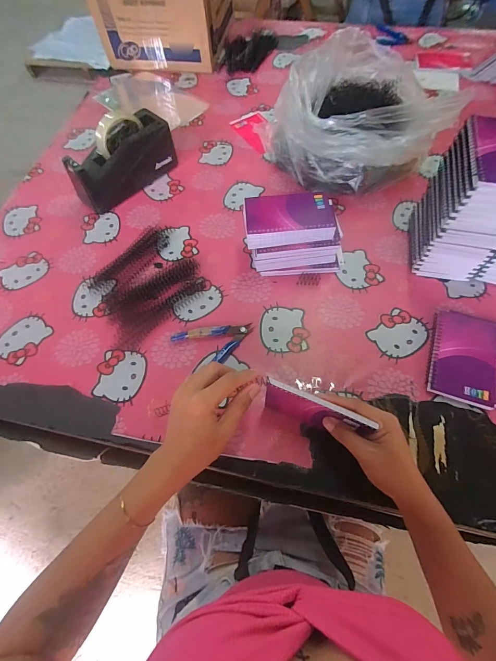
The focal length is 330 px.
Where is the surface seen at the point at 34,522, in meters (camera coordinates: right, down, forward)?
(-0.777, 0.699, 1.198)

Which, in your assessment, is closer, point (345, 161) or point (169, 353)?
point (169, 353)

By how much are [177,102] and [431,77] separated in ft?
2.03

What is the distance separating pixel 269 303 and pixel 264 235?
107mm

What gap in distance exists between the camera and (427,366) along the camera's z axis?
46.7cm

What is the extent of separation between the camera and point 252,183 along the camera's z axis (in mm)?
668

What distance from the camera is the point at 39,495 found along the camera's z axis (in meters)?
1.24

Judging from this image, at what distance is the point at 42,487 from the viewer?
1.25m

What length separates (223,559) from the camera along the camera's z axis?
1.663 feet

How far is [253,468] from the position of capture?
0.42 meters

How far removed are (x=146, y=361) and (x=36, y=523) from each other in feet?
3.76

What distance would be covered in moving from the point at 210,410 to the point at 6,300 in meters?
0.45

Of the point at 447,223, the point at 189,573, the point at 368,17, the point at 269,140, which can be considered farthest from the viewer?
the point at 368,17

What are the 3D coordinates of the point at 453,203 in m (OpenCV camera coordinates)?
(0.268, -0.166, 0.430)

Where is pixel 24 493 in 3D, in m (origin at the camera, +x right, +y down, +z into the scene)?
(-0.836, 0.611, 1.232)

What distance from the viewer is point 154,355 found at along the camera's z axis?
497mm

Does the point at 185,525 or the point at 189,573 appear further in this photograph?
the point at 185,525

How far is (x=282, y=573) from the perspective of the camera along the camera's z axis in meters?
0.41

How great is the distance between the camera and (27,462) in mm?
1275

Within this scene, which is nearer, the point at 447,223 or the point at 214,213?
the point at 447,223

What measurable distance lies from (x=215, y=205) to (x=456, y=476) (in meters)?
0.58

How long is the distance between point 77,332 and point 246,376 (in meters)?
0.31

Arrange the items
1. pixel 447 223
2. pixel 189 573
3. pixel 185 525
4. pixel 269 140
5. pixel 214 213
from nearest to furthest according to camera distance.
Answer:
pixel 447 223 → pixel 189 573 → pixel 185 525 → pixel 214 213 → pixel 269 140
